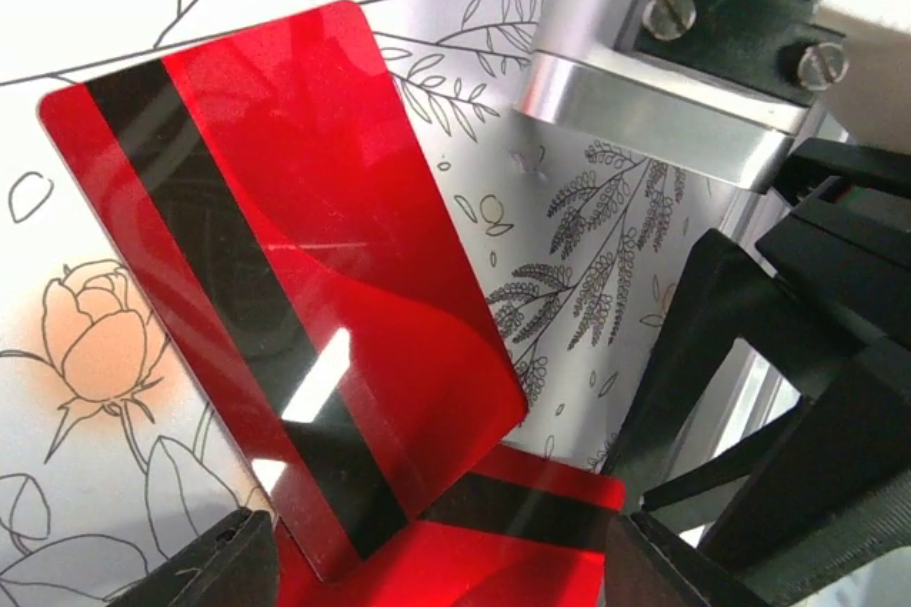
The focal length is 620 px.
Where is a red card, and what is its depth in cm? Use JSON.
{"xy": [240, 149], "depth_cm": 9.3}
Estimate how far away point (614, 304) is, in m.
0.15
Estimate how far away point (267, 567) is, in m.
0.09
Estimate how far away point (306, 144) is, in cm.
10.0
